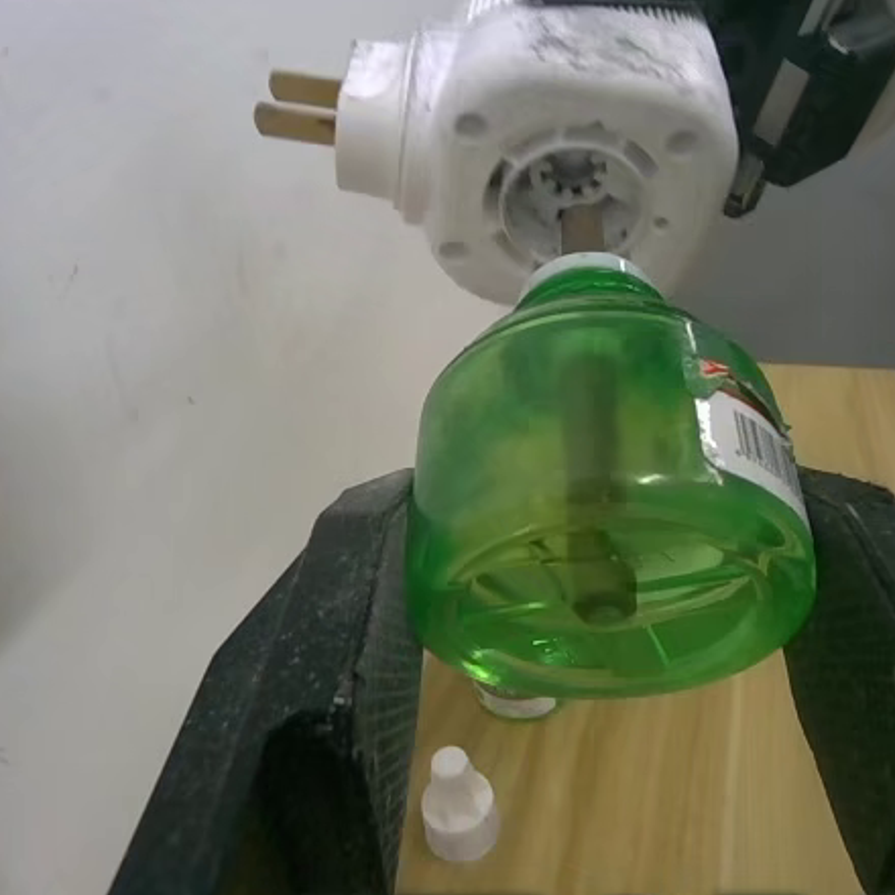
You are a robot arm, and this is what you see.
I'd like to know the width of the bottle seen at 613,544.
A. 4 cm B. 7 cm C. 14 cm
Answer:
A.
At what distance from the camera does the bottle seen at 613,544 appear?
A. 4 cm B. 7 cm C. 2 cm
Answer:
B.
